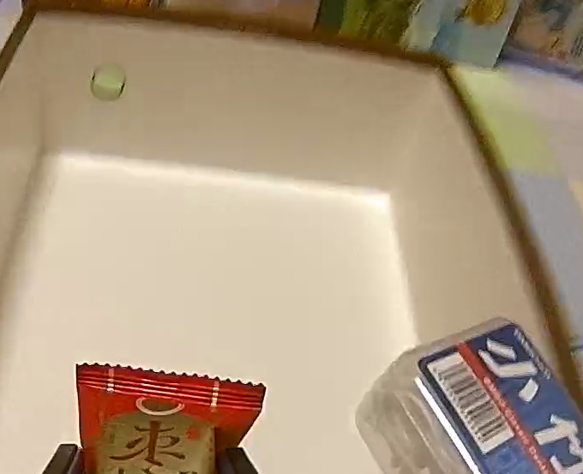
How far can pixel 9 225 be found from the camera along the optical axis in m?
0.333

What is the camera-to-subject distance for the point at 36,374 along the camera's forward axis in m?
0.291

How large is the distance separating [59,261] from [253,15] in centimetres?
31.1

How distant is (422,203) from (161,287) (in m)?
0.165

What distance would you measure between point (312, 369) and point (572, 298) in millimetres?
218

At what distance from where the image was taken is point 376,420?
0.541 feet

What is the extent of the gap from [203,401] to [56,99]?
0.923ft

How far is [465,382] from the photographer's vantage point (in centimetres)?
15.6

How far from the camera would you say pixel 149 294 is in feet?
1.121

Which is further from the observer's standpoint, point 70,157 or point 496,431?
point 70,157

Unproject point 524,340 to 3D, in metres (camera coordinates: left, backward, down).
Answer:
(-0.069, -0.176, 0.028)

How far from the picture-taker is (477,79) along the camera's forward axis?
2.024 ft

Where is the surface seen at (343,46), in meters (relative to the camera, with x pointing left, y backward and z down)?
(-0.033, -0.364, -0.111)

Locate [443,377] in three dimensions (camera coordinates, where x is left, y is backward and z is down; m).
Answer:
(-0.039, -0.155, 0.034)

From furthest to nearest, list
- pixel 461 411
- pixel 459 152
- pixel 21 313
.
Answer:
pixel 459 152
pixel 21 313
pixel 461 411

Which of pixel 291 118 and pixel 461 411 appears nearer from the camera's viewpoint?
pixel 461 411

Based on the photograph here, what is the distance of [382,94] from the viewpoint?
0.386 meters

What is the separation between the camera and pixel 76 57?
1.154ft

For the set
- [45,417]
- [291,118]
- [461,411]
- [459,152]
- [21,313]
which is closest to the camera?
[461,411]

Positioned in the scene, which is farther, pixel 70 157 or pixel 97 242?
pixel 70 157

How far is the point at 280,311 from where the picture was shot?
0.356 meters

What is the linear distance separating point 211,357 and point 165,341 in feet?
0.083

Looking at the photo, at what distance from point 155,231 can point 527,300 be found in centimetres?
21.7
